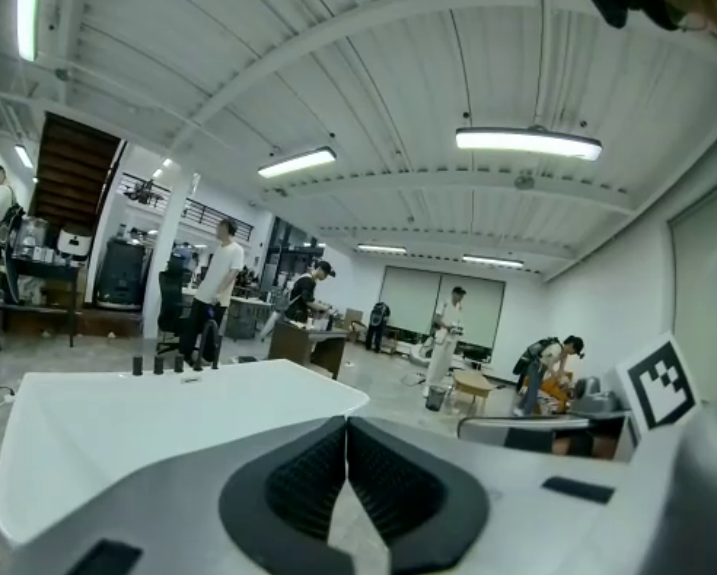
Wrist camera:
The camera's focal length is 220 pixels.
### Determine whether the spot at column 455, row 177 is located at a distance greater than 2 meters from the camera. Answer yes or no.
yes

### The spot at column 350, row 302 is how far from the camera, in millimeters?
The spot at column 350, row 302 appears at a camera distance of 5626 millimeters.

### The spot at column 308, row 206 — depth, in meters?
The spot at column 308, row 206 lies at roughly 4.488 meters from the camera.

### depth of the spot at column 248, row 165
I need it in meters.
In this image, the depth of the spot at column 248, row 165 is roughly 3.152 meters.

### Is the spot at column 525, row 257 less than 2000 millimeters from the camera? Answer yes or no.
no

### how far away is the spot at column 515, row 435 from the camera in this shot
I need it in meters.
The spot at column 515, row 435 has a depth from the camera of 0.126 meters.

